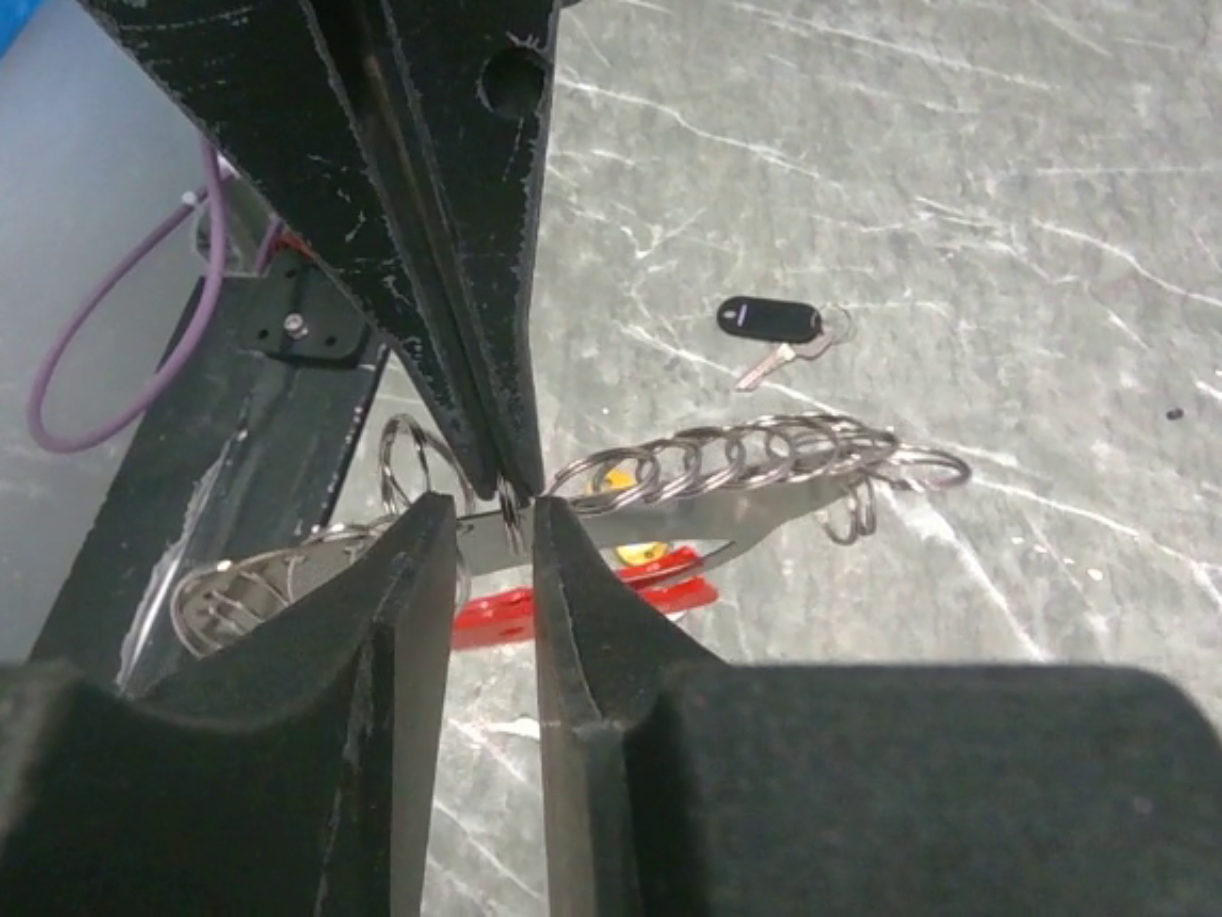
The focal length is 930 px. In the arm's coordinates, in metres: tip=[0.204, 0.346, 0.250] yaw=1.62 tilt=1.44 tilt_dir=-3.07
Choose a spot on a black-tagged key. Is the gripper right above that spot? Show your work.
Black-tagged key: at (775, 320)
Going straight down, the gripper lands at: (628, 786)
Error right in the picture ≈ 0.081 m
Error up in the picture ≈ 0.205 m
Picture right, in the arm's axes = (cos(yaw), sin(yaw)) = (cos(1.62), sin(1.62)) = (-0.049, 0.999)
Picture up, in the arm's axes = (-sin(yaw), cos(yaw)) = (-0.999, -0.049)
Move = error right × picture right + error up × picture up = 0.081 × (-0.049, 0.999) + 0.205 × (-0.999, -0.049) = (-0.209, 0.071) m
Target = tip + move = (0.204, 0.346) + (-0.209, 0.071) = (-0.005, 0.417) m
Distance to move = √((-0.209)² + 0.071²) = 0.221 m
Lined up (within 0.02 m)? 0.221 ≥ 0.02, so no
